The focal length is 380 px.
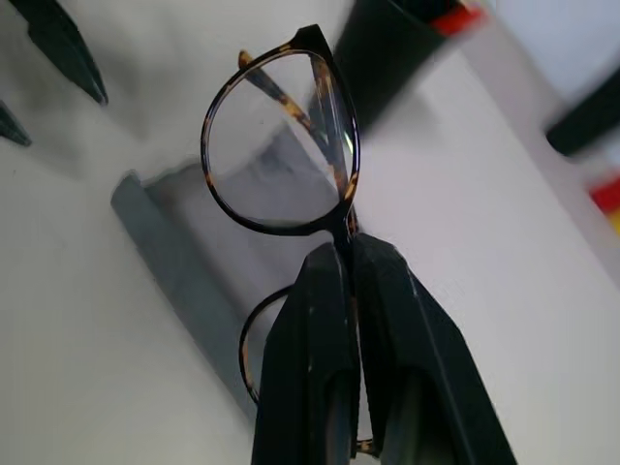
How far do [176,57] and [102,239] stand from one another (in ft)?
0.533

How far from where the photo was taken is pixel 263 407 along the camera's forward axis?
5.9cm

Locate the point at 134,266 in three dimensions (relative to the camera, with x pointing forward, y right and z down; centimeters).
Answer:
(20.5, -9.2, 1.9)

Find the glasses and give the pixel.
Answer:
(276, 145)

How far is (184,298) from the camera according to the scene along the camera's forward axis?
0.204 m

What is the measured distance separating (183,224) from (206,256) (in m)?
0.024

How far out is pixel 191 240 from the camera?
224mm

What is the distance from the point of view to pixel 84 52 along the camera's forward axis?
7.86 inches

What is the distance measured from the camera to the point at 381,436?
0.066 m

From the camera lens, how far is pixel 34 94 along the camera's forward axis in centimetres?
22.4

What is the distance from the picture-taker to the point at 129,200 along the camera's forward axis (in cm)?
21.8

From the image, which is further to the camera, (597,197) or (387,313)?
(597,197)

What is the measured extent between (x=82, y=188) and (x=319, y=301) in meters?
0.197

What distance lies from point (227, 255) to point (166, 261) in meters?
0.035

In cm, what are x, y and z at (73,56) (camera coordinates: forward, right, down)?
(19.8, -12.1, -9.1)

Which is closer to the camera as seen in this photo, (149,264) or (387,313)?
(387,313)

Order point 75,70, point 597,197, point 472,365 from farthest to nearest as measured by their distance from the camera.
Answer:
point 597,197, point 75,70, point 472,365

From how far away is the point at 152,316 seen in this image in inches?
7.75
